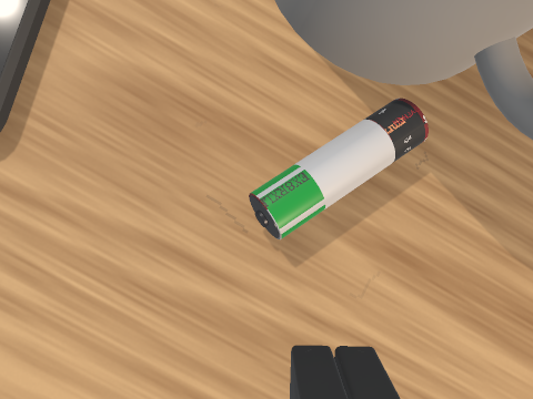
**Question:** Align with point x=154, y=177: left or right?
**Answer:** left

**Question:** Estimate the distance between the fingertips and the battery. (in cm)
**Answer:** ~5.2 cm

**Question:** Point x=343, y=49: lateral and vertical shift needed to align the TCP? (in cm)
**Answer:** 0.6 cm to the right and 8.1 cm up

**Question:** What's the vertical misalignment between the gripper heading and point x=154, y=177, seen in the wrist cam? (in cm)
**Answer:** 4.7 cm up

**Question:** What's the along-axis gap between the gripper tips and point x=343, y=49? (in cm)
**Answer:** ~2.9 cm

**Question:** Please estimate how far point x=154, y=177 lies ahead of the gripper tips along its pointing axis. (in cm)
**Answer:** ~1.8 cm

